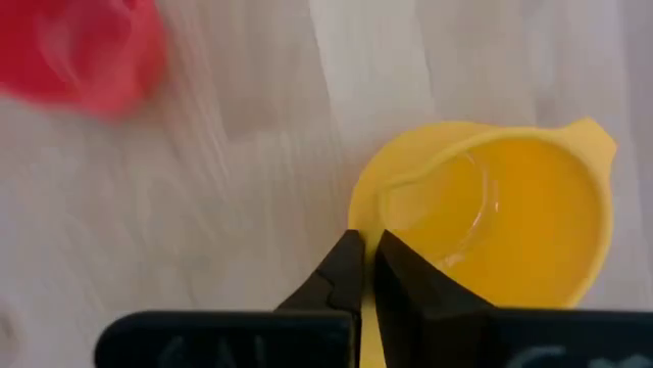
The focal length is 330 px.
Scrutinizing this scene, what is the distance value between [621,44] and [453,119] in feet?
0.28

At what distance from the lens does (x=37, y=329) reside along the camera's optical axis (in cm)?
14.2

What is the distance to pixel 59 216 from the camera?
0.455ft

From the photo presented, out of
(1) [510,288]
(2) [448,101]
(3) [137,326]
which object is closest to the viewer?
(3) [137,326]

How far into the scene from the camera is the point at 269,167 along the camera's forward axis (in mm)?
144

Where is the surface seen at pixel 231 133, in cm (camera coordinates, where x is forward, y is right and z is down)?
(14.1, -4.1, -2.3)

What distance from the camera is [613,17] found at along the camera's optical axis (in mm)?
149

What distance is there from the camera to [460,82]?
0.480ft

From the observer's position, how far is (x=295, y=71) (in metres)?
0.14

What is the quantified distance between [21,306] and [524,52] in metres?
0.24

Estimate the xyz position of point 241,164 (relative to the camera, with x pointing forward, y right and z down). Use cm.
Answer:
(14.3, -3.7, -1.0)

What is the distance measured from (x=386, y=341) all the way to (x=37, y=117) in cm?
15.9

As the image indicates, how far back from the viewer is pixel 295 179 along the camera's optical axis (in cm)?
14.5

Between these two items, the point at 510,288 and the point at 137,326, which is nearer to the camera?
the point at 137,326

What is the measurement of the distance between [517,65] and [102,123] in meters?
0.18

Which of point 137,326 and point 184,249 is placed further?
point 184,249

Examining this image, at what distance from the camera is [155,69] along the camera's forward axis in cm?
13.2

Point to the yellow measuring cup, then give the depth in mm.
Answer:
(500, 219), 135 mm
